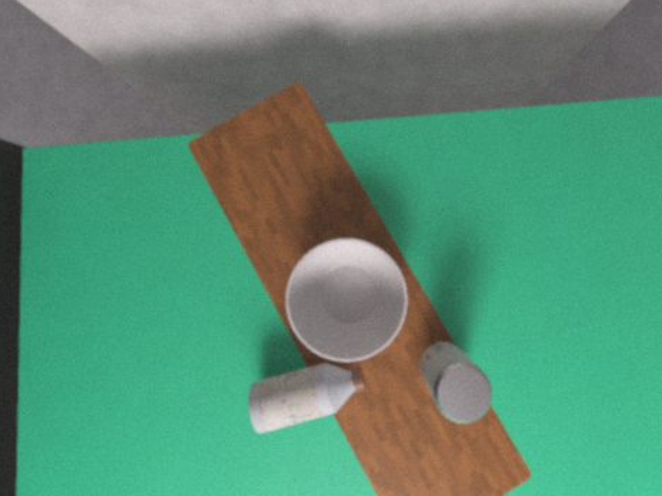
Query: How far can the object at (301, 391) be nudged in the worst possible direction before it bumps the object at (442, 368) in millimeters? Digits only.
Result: 80
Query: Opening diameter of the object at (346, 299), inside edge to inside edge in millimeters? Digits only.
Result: 148
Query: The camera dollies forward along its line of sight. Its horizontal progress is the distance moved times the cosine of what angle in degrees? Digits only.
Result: 84
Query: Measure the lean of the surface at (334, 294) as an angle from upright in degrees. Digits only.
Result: 90
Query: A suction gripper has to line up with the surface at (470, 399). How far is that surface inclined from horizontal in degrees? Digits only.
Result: 0
